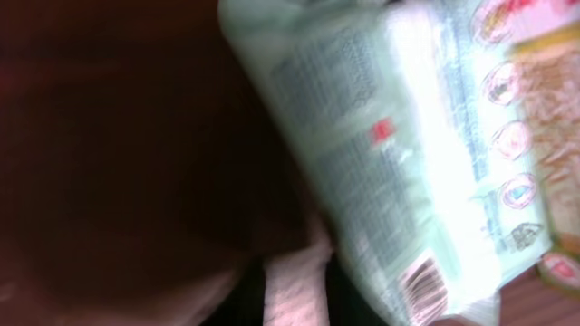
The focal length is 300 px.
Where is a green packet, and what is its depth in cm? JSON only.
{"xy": [357, 66], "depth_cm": 7.5}
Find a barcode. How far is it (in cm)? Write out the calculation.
Pixel: (423, 284)
Edges: (406, 299), (444, 286)
Size in the image = √((444 − 406)² + (299 − 286)²) = 40 px
Real size ≈ 1.3 cm
Depth = focal length × real size ÷ size in the image = 300 × 1.3 ÷ 40 = 9.8 cm
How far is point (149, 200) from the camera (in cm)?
9.2
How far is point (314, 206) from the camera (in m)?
0.102
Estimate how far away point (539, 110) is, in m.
0.086
